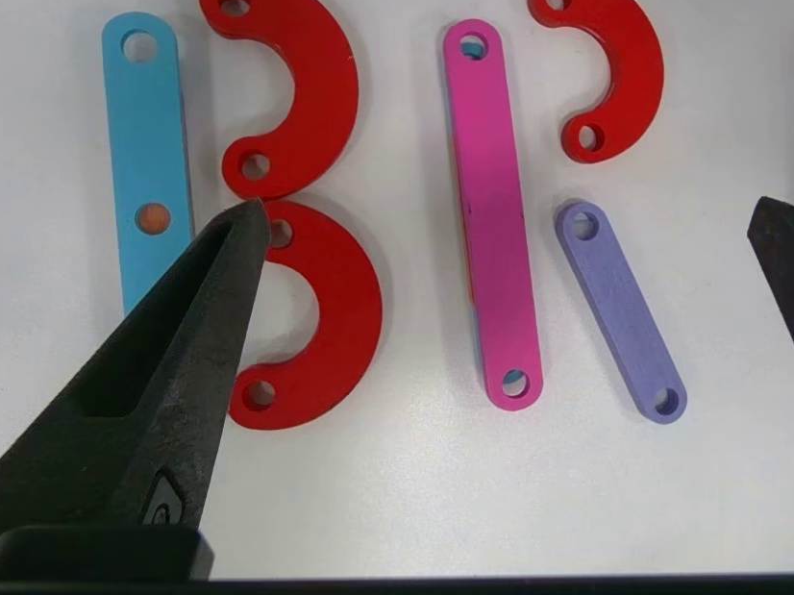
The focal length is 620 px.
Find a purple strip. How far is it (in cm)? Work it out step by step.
Pixel: (621, 311)
Edge pixels: (570, 202), (671, 422)
Size in the image = √((671 - 570)² + (422 - 202)²) = 242 px
Real size ≈ 8.9 cm
Distance from the camera = focal length × real size / size in the image = 620 × 8.9 / 242 = 22.8 cm
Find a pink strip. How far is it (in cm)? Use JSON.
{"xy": [492, 210], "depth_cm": 21.0}
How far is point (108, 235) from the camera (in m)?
0.19
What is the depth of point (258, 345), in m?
0.20
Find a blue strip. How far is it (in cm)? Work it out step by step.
Pixel: (144, 152)
Edge pixels: (111, 164), (187, 157)
Size in the image = √((187 - 111)² + (164 - 157)²) = 76 px
Real size ≈ 2.1 cm
Distance from the camera = focal length × real size / size in the image = 620 × 2.1 / 76 = 17.1 cm
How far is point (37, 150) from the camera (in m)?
0.18
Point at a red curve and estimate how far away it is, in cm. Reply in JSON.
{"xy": [621, 61], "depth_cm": 22.3}
